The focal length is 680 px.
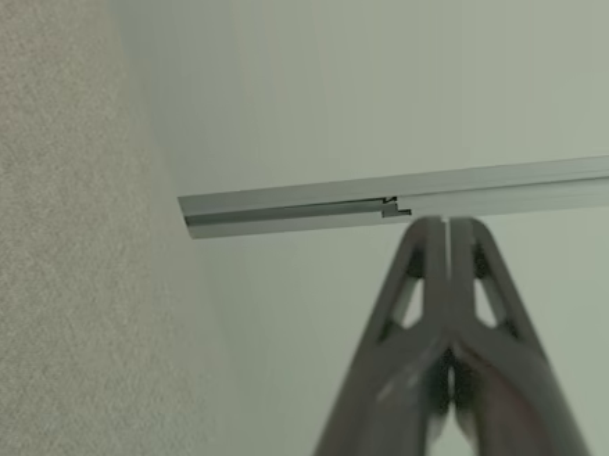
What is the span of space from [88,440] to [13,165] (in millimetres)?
118

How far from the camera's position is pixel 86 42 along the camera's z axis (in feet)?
1.157

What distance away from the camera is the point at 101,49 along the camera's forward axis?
1.209ft

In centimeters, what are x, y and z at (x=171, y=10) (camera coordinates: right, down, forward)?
(-11.6, -19.1, 61.8)

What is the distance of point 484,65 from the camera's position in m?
0.595

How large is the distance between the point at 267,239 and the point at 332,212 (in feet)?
0.248

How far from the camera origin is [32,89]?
0.983ft

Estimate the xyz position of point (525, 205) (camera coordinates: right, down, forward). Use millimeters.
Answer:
(221, -20, 674)

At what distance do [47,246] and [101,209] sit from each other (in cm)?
5.0

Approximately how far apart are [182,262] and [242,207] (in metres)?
0.283

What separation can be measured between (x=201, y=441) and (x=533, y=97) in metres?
0.394

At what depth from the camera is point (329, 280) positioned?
30.10 inches

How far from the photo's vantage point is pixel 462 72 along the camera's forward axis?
1.973 ft

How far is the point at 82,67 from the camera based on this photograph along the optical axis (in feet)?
1.137

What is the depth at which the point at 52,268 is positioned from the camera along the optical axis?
304 millimetres

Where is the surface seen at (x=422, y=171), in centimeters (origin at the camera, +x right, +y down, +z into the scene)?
(11.4, -5.5, 67.0)

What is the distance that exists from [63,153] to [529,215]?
1.609ft

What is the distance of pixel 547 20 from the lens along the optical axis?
0.560 metres
